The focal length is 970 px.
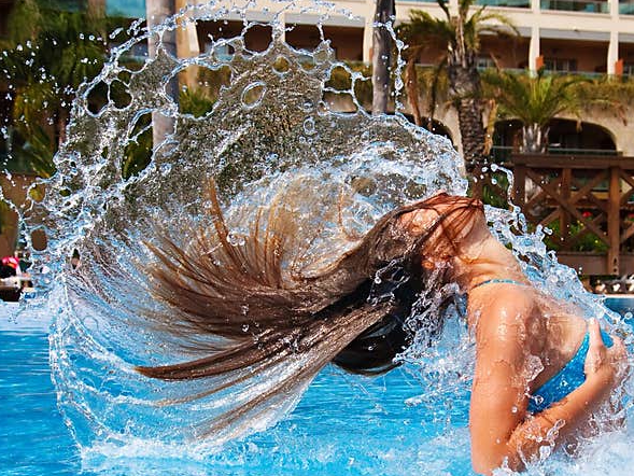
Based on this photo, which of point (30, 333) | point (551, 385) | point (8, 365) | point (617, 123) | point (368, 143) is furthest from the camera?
point (617, 123)

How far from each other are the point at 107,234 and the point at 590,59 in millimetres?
39965

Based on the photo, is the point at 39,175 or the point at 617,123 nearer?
the point at 39,175

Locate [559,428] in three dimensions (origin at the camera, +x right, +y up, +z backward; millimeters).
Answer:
(864, -678, -3397)

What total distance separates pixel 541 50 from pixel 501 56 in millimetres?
2189

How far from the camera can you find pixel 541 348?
3.42m

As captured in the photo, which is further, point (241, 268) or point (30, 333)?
point (30, 333)

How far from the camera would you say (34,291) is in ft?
17.4

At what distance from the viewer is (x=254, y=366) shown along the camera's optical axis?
4.14 m

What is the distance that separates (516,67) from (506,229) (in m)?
36.5

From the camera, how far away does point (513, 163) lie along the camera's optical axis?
15.7m

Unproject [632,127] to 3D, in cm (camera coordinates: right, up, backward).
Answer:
(1214, 426, -3694)

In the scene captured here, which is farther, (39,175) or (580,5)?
(580,5)

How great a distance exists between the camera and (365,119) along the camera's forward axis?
5211 mm

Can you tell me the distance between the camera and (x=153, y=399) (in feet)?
15.2

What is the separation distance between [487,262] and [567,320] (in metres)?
0.41

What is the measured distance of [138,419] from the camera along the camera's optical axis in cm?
487

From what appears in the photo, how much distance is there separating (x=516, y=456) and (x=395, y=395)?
418 centimetres

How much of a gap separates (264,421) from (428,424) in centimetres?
204

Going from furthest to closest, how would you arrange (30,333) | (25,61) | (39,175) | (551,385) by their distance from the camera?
1. (25,61)
2. (39,175)
3. (30,333)
4. (551,385)

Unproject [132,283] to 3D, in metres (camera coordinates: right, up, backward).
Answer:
(-0.83, -0.21, -4.47)

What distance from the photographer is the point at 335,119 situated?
206 inches

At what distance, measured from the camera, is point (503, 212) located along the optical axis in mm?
4623
